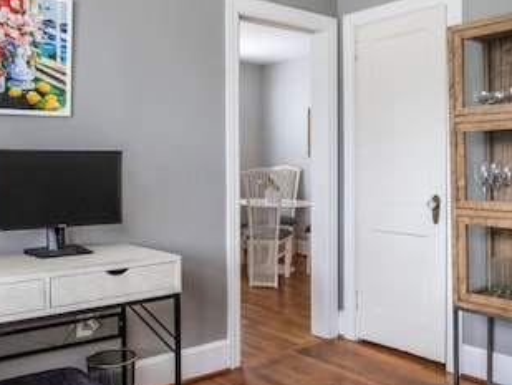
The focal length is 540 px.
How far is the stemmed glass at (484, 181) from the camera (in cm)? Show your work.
Opposite edges: (482, 162), (488, 200)
Actual size ~ 19.5 cm
Size in the image = sqrt((488 - 482)**2 + (200 - 162)**2) = 38 px
Distance from the camera = focal length * actual size / size in the image = 540 * 19.5 / 38 = 277.1 cm
